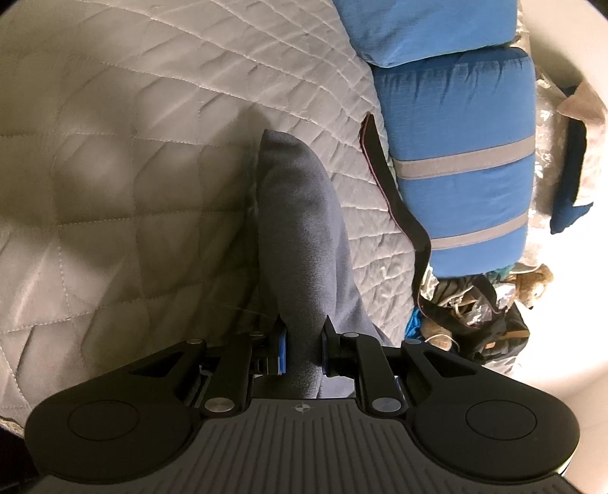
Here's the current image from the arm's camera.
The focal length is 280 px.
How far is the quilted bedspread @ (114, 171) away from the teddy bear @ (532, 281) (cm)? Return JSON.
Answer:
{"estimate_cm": 123.7}
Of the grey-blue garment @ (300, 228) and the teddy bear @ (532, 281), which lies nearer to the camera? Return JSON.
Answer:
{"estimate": "grey-blue garment"}
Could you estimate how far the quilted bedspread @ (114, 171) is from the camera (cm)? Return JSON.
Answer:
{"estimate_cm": 11.6}
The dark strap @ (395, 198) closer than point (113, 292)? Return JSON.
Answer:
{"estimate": false}
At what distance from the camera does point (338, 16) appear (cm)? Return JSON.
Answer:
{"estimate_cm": 29.0}
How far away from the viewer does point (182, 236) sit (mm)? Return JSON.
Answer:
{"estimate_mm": 156}
